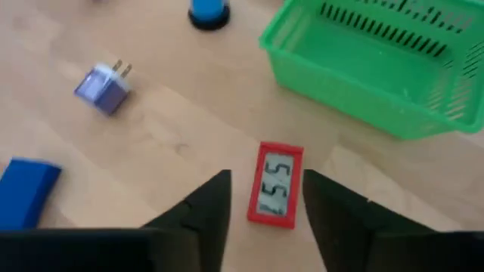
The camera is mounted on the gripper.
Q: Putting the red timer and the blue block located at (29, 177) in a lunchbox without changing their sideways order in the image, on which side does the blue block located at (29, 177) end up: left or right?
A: Left.
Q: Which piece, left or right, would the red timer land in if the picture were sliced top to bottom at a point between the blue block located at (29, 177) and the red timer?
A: Right.
